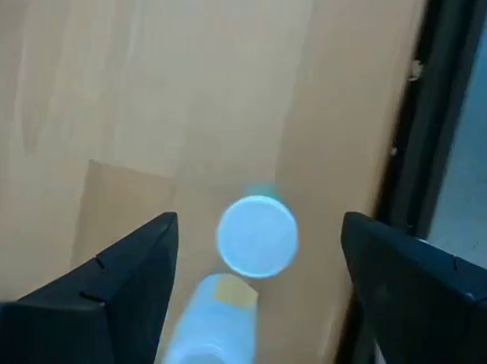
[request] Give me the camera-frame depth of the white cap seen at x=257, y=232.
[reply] about 4.6 inches
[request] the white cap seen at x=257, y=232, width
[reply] about 1.0 inches
